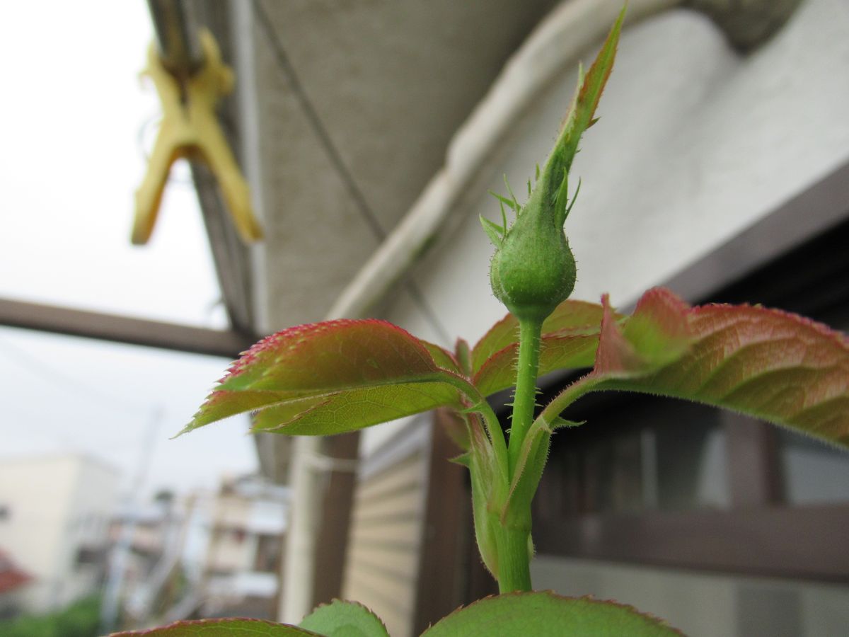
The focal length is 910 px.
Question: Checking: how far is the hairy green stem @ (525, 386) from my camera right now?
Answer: 12.5 centimetres

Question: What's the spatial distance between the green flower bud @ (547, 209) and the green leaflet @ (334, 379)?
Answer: 3.8 centimetres

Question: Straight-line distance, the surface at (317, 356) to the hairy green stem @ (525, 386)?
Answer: 2.9 centimetres

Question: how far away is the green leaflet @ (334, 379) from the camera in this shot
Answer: 12.8 centimetres

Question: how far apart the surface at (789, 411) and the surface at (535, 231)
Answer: 4.2 centimetres

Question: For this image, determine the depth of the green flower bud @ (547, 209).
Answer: 12.5 centimetres

